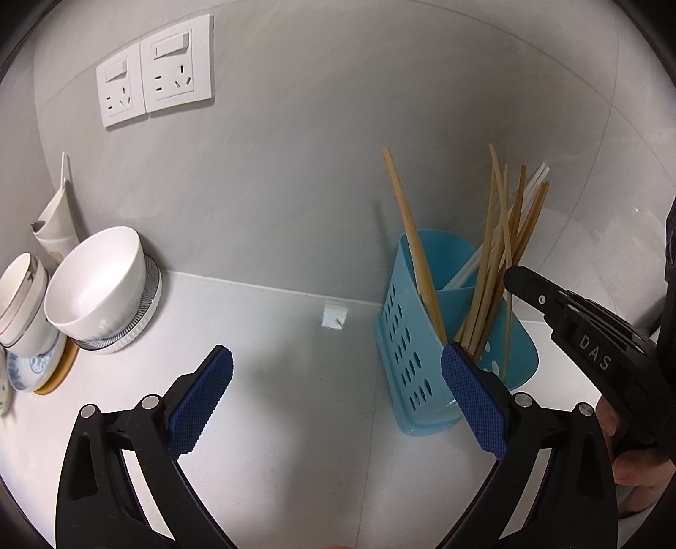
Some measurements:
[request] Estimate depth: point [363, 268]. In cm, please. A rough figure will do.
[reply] 29 cm
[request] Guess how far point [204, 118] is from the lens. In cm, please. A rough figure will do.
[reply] 18 cm
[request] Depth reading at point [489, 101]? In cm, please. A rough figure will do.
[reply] 14 cm
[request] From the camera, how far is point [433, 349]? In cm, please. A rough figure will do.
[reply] 16 cm
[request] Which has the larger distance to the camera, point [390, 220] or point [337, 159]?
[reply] point [390, 220]
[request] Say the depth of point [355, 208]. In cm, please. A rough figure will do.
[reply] 24 cm
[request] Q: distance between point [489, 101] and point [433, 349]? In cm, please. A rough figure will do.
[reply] 20 cm
